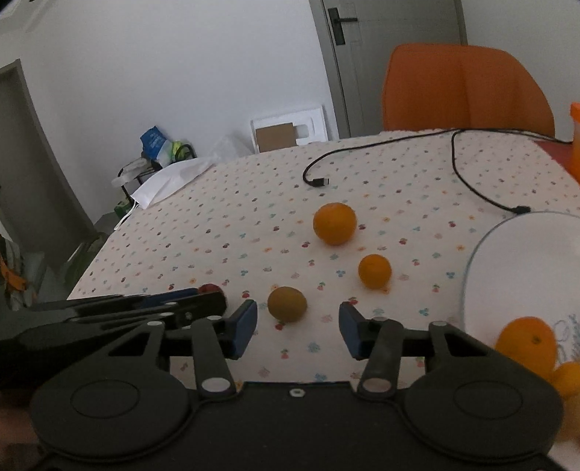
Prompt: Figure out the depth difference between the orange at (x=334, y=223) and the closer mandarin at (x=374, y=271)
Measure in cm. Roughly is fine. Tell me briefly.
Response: 4cm farther.

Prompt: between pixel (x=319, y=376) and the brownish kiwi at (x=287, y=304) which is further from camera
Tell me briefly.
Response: That's the brownish kiwi at (x=287, y=304).

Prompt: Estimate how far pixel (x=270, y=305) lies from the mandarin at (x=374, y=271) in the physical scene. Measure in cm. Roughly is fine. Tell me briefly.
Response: About 8cm, straight-line.

